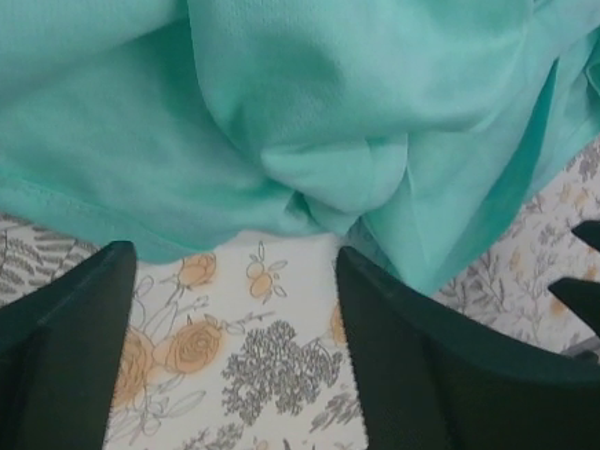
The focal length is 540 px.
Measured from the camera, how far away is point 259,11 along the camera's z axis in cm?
13.7

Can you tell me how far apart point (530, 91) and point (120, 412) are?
0.253 m

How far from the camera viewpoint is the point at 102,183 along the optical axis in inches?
7.33

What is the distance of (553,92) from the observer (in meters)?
0.307

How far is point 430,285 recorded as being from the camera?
0.285 meters

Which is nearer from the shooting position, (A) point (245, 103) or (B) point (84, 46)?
(B) point (84, 46)

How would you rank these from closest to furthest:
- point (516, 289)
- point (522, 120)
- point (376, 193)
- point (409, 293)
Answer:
1. point (409, 293)
2. point (376, 193)
3. point (522, 120)
4. point (516, 289)

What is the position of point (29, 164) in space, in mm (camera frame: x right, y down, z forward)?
(-90, -20, 170)

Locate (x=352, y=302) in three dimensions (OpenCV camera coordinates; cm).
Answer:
(1.1, 1.7, 12.4)

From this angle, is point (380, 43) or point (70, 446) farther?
point (380, 43)

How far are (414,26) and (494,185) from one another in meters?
0.149

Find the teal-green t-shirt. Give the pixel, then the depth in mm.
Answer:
(218, 50), 145 mm

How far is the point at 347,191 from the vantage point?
0.681 ft

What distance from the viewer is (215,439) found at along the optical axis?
27.7cm

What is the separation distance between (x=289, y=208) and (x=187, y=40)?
78mm

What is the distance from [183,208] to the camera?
0.195 metres

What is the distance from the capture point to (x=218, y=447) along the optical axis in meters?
0.281

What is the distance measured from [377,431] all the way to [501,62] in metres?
0.166
